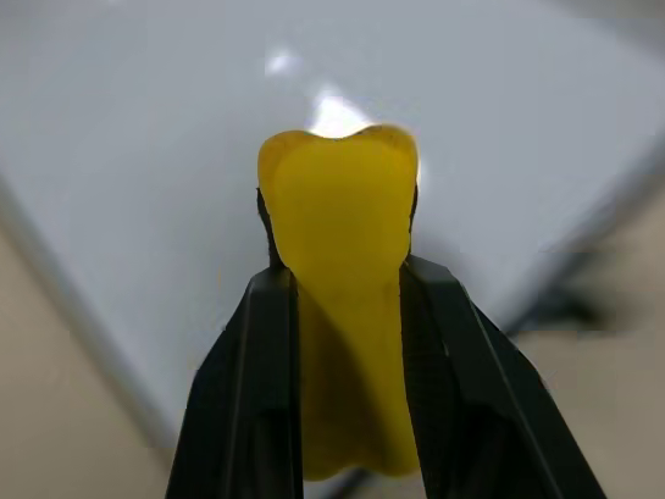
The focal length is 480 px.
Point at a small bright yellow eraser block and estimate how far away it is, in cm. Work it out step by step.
Position in the image: (337, 195)
Edges: (336, 140), (352, 465)
Span in pixels = √((352 − 336)² + (465 − 140)²) = 325 px
Real span ≈ 6.4 cm
Distance = focal length × real span / span in pixels = 480 × 6.4 / 325 = 9.5 cm
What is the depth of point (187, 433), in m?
0.062
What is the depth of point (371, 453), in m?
0.093
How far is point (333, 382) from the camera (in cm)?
9.3
